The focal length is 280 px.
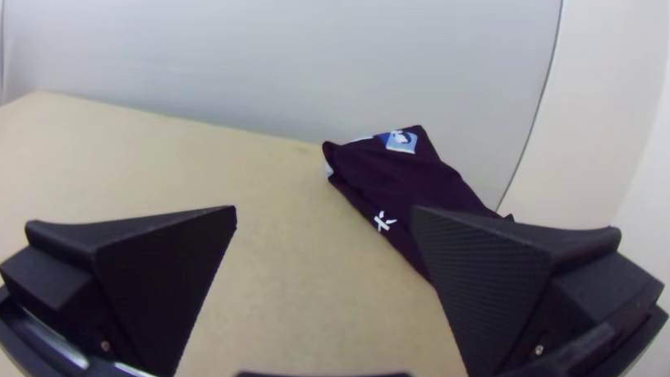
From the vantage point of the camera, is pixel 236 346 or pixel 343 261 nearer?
pixel 236 346

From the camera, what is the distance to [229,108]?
1.856 feet

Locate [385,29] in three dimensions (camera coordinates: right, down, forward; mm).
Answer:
(105, -314, 496)

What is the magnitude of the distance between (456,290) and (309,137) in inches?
22.12

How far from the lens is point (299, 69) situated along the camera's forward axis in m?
0.53

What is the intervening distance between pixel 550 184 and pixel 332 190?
0.79 meters

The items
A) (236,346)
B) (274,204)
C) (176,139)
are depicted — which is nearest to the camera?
(236,346)

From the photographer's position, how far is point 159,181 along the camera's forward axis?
0.34 m

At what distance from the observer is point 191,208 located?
321 mm

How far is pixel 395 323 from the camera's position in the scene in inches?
9.75

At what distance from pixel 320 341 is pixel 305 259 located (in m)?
0.10

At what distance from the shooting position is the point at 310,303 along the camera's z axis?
0.25 meters

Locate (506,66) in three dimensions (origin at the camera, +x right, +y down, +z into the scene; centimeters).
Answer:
(41.9, -27.5, 54.1)

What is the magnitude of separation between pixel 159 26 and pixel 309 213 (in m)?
0.52

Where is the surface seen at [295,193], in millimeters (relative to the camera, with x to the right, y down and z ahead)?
(-55, 8, 401)

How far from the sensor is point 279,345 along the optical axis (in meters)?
0.21

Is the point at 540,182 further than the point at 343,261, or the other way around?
the point at 540,182

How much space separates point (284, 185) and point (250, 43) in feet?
1.02

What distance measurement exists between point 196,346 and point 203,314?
0.111 ft

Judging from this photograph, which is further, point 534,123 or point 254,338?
point 534,123

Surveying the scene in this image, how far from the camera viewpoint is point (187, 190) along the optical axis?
13.68 inches

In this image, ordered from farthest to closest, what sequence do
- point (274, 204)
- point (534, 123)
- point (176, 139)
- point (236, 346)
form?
point (534, 123) > point (176, 139) > point (274, 204) > point (236, 346)

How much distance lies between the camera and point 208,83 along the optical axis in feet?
1.75
